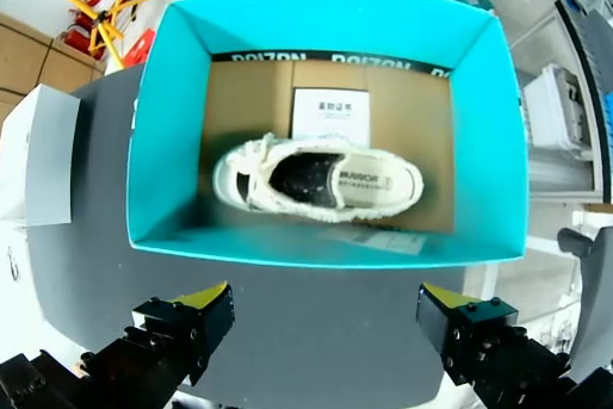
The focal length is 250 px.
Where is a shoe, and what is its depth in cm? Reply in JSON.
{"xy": [324, 179], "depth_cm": 25.7}
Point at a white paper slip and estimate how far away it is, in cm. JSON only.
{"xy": [322, 111], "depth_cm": 34.6}
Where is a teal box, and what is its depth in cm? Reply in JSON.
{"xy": [211, 24], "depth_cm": 24.9}
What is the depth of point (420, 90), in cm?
34.2
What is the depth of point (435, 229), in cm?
34.0
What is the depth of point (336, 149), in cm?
26.6
